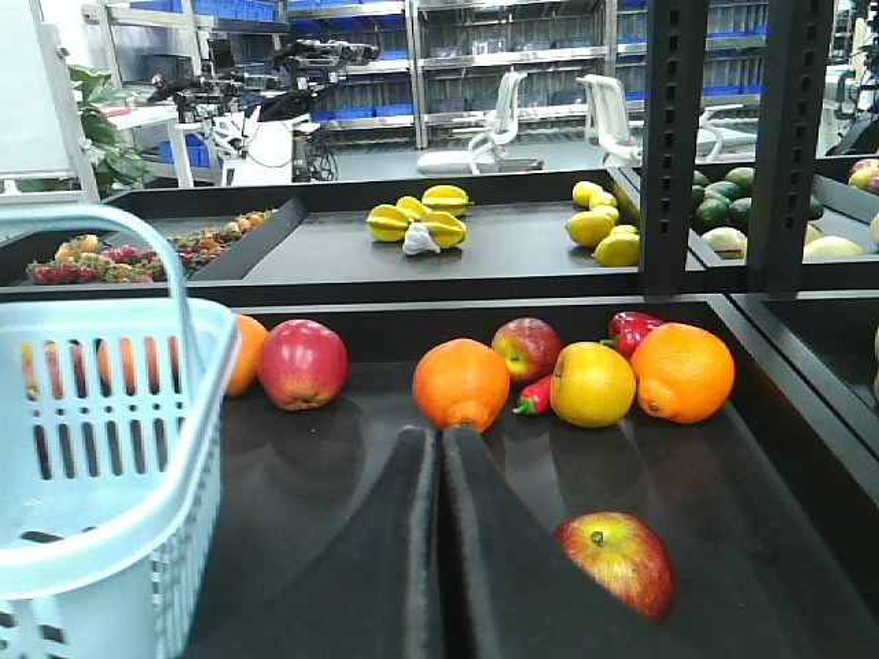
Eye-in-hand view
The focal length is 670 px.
Q1. Looking at the image, how far left or right of the fingertips is the apple located at (617, 560)?
1) 104 mm to the right 2) 104 mm to the left
A1. 1

Q2. How far ahead of the fingertips is the apple located at (617, 560), measured along the gripper's pointing direction?
1) 219 mm 2) 434 mm
A2. 1

